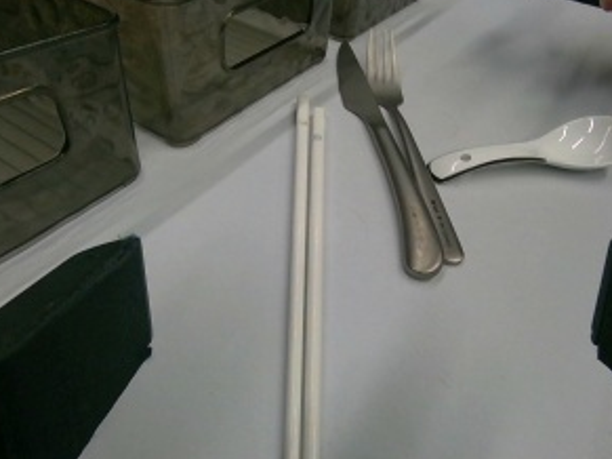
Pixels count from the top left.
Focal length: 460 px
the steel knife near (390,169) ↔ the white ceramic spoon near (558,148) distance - 111 millimeters
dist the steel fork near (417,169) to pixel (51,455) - 217 millimeters
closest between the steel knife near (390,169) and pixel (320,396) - pixel (320,396)
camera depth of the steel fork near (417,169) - 249 millimeters
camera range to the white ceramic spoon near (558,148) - 267 millimeters
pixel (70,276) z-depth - 73 millimeters
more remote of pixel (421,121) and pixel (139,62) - pixel (421,121)
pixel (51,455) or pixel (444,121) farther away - pixel (444,121)
